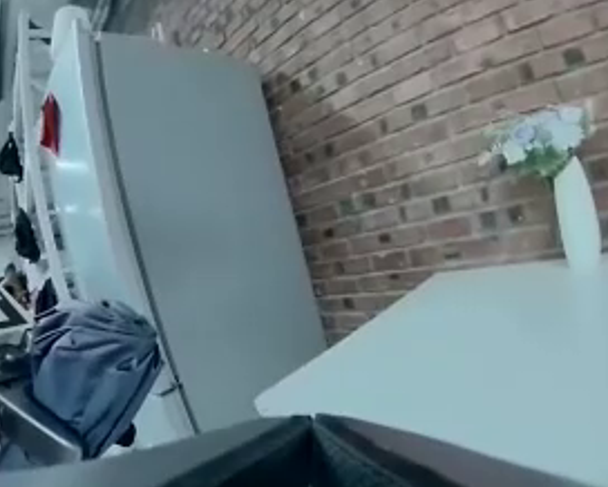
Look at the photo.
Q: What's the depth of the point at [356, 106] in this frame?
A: From where the picture was taken, the point at [356, 106] is about 889 mm away.
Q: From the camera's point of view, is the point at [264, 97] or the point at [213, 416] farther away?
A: Of the point at [213, 416] and the point at [264, 97], the more distant from the viewpoint is the point at [264, 97].
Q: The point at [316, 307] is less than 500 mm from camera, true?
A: no
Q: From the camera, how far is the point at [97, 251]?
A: Seen from the camera, the point at [97, 251] lies at a depth of 707 mm.
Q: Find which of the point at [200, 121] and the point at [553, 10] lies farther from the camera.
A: Of the point at [200, 121] and the point at [553, 10], the one with the larger depth is the point at [200, 121].
